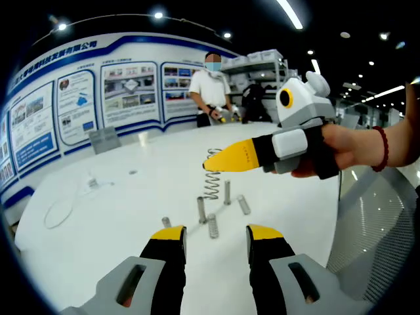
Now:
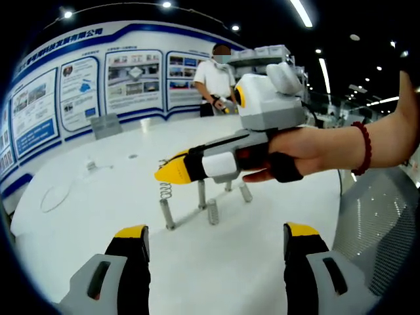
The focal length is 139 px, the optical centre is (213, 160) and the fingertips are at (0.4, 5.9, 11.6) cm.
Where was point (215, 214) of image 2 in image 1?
[215, 228]
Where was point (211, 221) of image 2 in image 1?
[212, 235]
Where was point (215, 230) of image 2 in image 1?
[216, 243]
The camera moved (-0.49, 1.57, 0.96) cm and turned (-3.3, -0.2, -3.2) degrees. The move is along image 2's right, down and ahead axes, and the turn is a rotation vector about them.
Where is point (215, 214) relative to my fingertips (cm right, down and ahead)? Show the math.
Match in image 1: (215, 228)
Lens distortion: small
Without the rotation = (215, 228) rotated by (3.3, 0.2, 3.2) degrees = (212, 218)
Shift in y = 218 - 214 = 4 px, too small to triangulate
Depth by eye: about 22.5 cm
Right of the camera: about 0.3 cm
Down from the camera: about 9.1 cm
From the fingertips = (right, down, depth) - fingertips = (0.3, 9.1, 22.5) - (0.4, 5.9, 11.6) = (-0.1, 3.2, 10.9) cm
Would the fingertips close on that exact spot? no
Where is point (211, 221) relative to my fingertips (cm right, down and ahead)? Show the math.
Match in image 1: (212, 235)
Lens distortion: small
Without the rotation = (212, 235) rotated by (3.3, 0.2, 3.2) degrees = (209, 225)
Shift in y = 225 - 221 = 4 px, too small to triangulate
Depth by eye: about 21.1 cm
Right of the camera: about -0.3 cm
Down from the camera: about 9.8 cm
From the fingertips = (right, down, depth) - fingertips = (-0.3, 9.8, 21.1) - (0.4, 5.9, 11.6) = (-0.7, 3.9, 9.5) cm
Would the fingertips close on that exact spot? no
